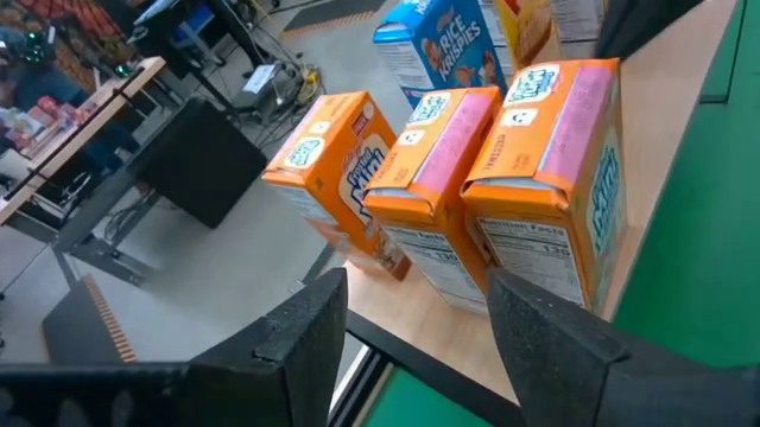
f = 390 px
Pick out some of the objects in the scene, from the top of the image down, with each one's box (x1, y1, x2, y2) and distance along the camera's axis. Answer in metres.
- blue Rice Krispies box: [373, 0, 506, 107]; 0.260 m
- wooden table: [346, 0, 735, 402]; 0.278 m
- yellow cereal box: [494, 0, 560, 71]; 0.344 m
- orange cereal box: [462, 59, 627, 310]; 0.129 m
- orange cereal box: [365, 87, 501, 313]; 0.155 m
- orange cereal box: [264, 91, 411, 280]; 0.215 m

